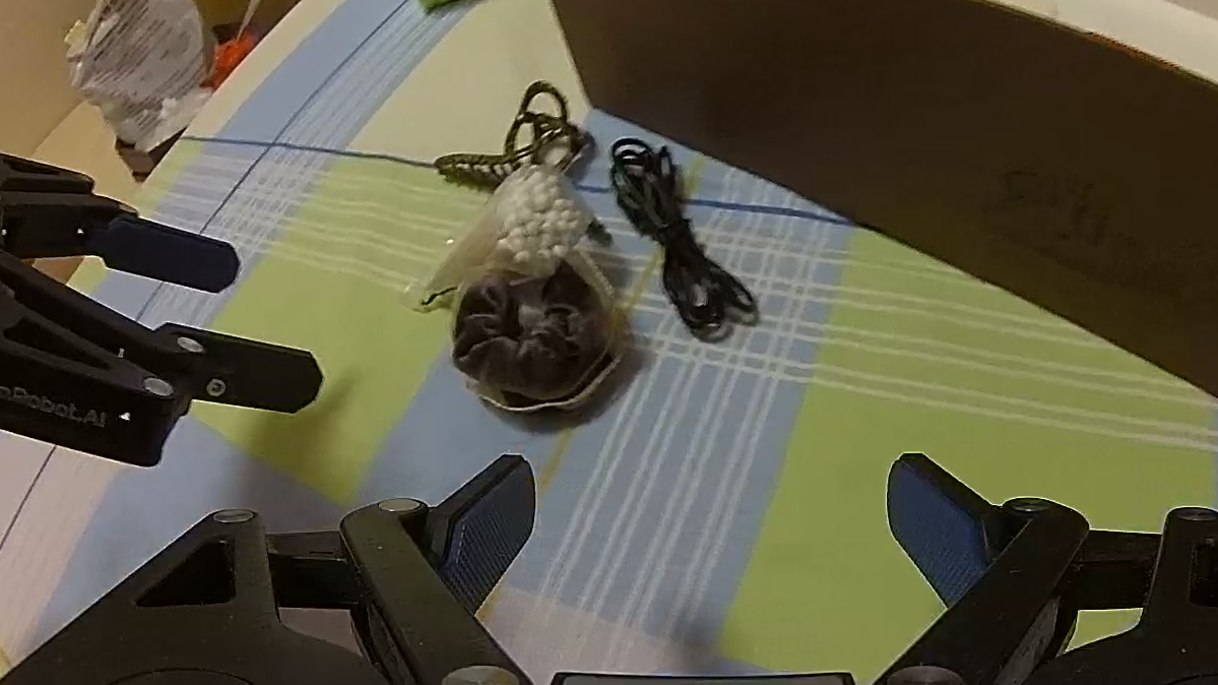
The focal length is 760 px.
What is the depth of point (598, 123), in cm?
36.4
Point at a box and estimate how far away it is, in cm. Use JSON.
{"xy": [1096, 51], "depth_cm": 16.7}
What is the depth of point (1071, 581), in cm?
7.8
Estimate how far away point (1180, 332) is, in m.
0.21
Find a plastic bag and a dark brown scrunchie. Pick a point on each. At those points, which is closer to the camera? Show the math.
Plastic bag: pixel (142, 56), depth ≈ 91.6 cm
Dark brown scrunchie: pixel (531, 340), depth ≈ 25.0 cm
Comparison: 25.0 < 91.6
Closer: dark brown scrunchie
